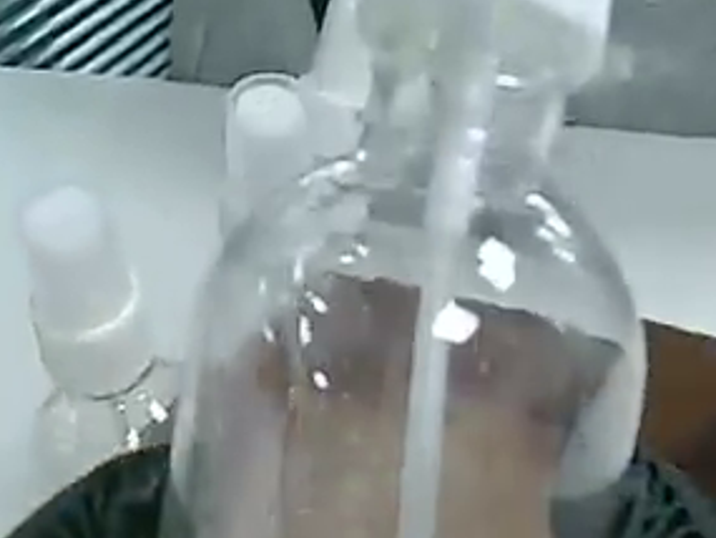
1. camera to the spot at (405, 478) distance pls
Measure in centimetres. Just the number.
9.7
2. Say how far the spot at (405, 478) is from the spot at (408, 350). Measure in centimetres. Just the number.
1.1
3. Out of the spot at (295, 260) and the spot at (219, 61), which is closer in?
spot at (295, 260)
